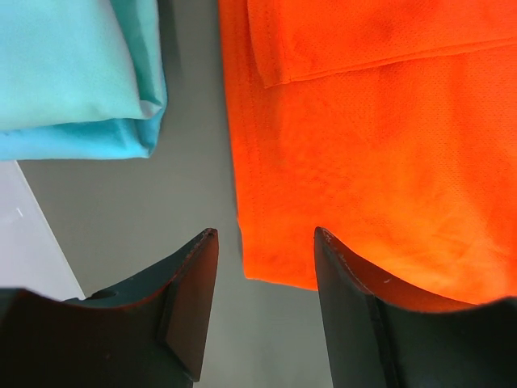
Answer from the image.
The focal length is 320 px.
How should I move, left or right, to get my gripper in line with the orange t-shirt near (x=372, y=108)? Answer: Right.
What is the projected distance from the fingertips to the orange t-shirt near (x=372, y=108) along the approach direction? Report lengths in centimetres. Answer: The orange t-shirt near (x=372, y=108) is 6.7 cm ahead.
